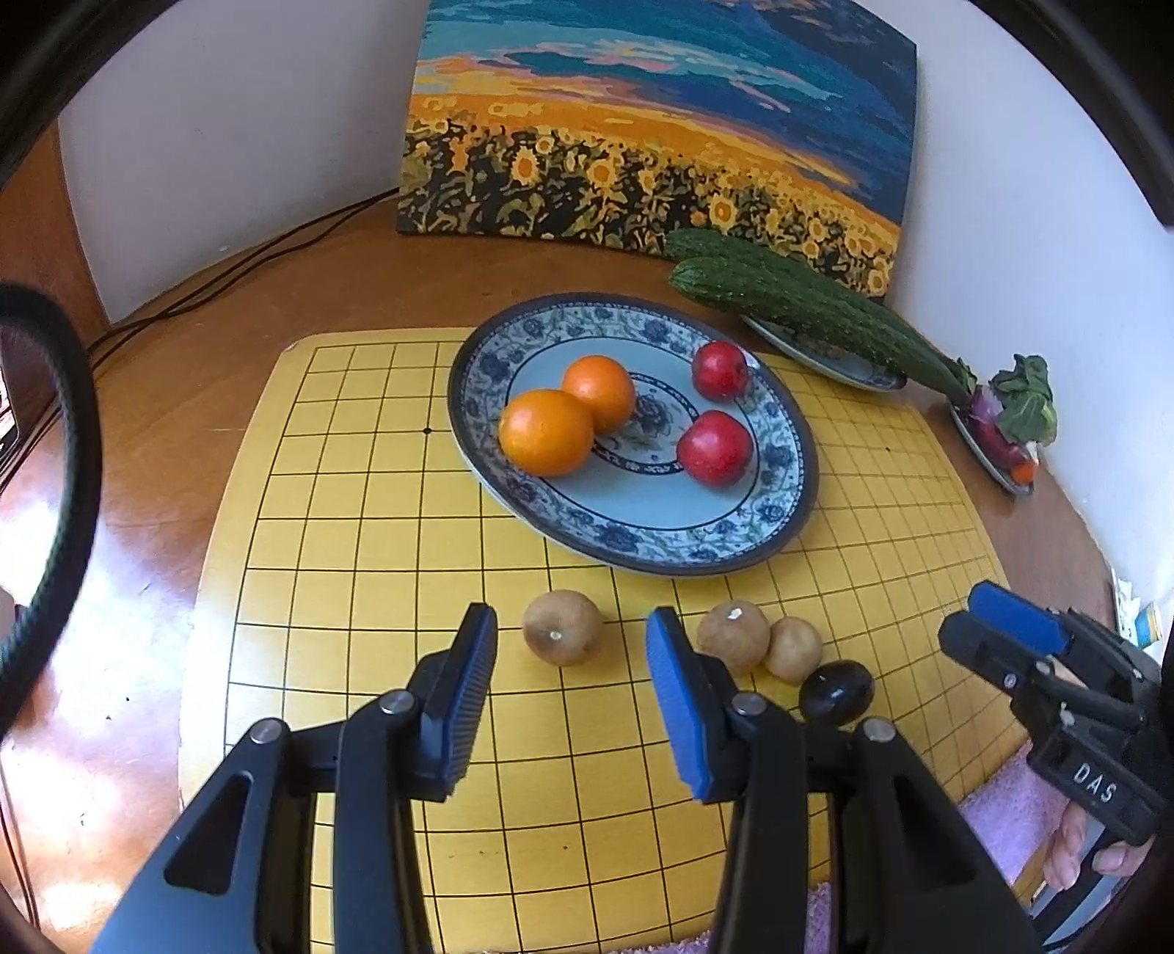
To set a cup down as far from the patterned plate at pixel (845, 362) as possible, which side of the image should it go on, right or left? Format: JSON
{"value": "left"}

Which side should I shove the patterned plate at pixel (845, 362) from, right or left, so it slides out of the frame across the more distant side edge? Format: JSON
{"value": "right"}

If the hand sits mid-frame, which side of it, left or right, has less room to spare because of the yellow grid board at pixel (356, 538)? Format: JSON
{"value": "left"}

